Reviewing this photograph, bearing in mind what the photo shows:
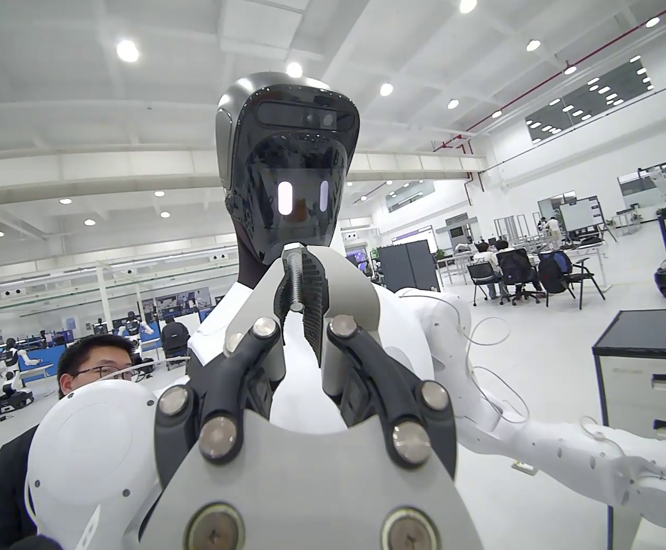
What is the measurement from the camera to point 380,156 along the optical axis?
250.05 inches

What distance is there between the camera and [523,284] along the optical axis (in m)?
3.266

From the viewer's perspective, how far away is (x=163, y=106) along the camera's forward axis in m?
3.585

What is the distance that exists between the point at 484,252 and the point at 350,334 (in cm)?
426.0

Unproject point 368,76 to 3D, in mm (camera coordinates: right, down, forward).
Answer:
(590, -3435, 4211)

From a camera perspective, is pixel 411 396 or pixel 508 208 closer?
pixel 411 396

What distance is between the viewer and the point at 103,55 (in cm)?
266.4

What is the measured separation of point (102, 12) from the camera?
224.6cm

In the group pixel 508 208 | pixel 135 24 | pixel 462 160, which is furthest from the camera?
pixel 462 160

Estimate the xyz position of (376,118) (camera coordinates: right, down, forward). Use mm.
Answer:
(883, -3343, 5288)

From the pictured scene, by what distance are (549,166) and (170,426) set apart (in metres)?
7.945

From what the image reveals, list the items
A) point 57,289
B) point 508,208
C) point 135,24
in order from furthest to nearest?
point 508,208, point 57,289, point 135,24

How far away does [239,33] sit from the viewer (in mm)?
3002

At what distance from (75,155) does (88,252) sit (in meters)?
2.519

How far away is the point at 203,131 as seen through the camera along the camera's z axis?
429.5cm

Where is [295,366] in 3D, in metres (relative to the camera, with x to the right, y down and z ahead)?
(-0.040, 0.091, 0.257)

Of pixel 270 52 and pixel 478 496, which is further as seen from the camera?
pixel 270 52

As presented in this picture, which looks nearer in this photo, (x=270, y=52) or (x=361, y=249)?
(x=270, y=52)

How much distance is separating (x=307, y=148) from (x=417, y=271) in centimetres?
411.5

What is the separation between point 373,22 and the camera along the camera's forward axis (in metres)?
3.317

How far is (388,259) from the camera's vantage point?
172.38 inches

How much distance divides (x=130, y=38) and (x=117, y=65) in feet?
1.416

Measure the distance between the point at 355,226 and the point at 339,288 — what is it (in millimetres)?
6559
